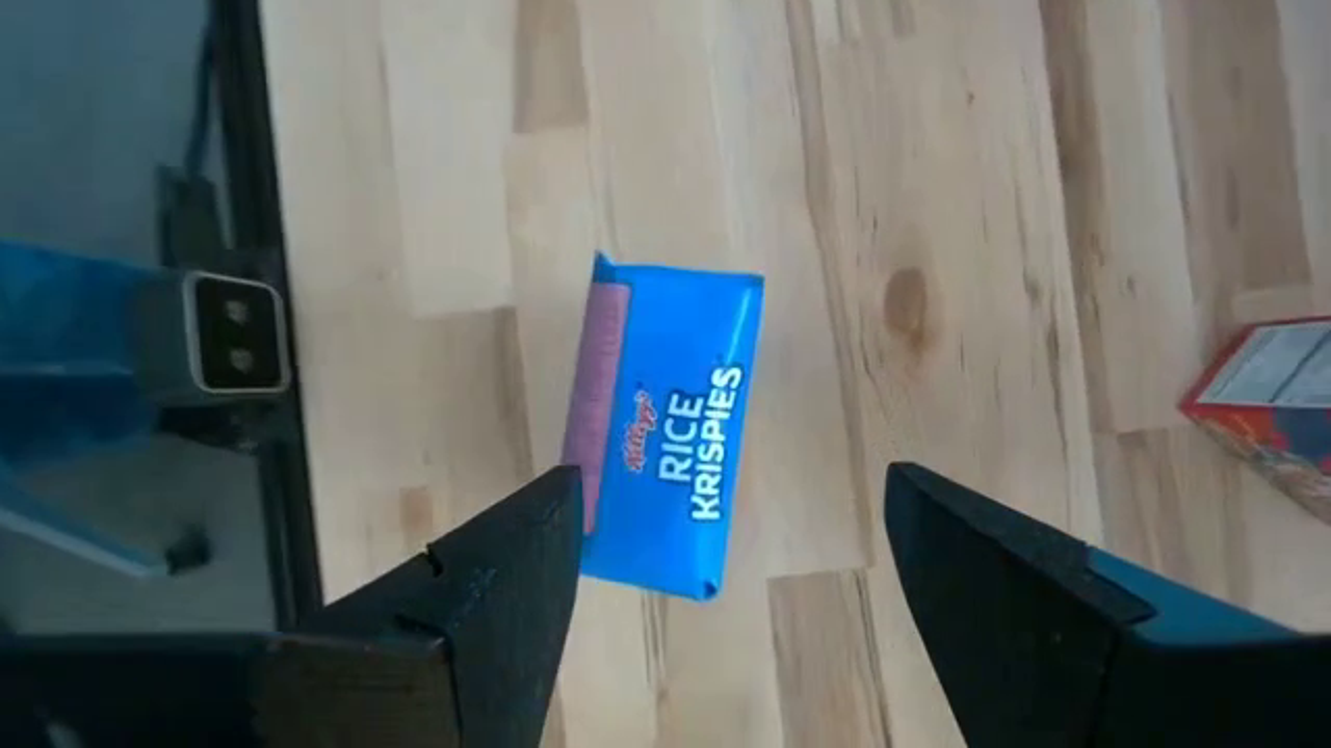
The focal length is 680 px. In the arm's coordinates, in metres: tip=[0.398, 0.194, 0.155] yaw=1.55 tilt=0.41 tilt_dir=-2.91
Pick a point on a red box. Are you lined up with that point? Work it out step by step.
Red box: at (1259, 397)
Going straight down, the gripper lands at: (746, 466)
Offset right in the image ≈ 0.170 m
Offset up in the image ≈ 0.016 m
Image right, in the arm's axes = (cos(yaw), sin(yaw)) = (cos(1.55), sin(1.55)) = (0.021, 1.000)
Image up, in the arm's axes = (-sin(yaw), cos(yaw)) = (-1.000, 0.021)
Move = offset right · image right + offset up · image up = 0.170 · (0.021, 1.000) + 0.016 · (-1.000, 0.021) = (-0.012, 0.170) m
New position = tip + move = (0.398, 0.194) + (-0.012, 0.170) = (0.386, 0.364) m
Distance to move = √((-0.012)² + 0.170²) = 0.170 m
Lined up (within 0.02 m)? 0.170 ≥ 0.02, so no
